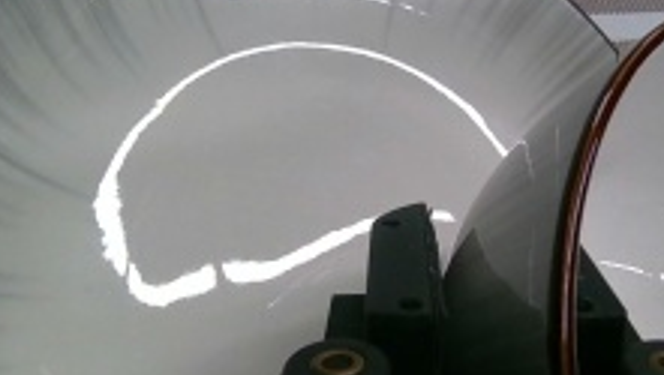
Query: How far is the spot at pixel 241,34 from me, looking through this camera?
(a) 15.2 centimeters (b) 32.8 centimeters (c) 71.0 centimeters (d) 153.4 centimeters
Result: a
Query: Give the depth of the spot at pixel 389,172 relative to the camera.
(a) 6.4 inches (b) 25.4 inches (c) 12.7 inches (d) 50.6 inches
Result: a
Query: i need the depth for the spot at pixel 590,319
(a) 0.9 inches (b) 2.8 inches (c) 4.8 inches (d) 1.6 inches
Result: b
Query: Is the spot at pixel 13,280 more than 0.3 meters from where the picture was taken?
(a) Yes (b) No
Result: b
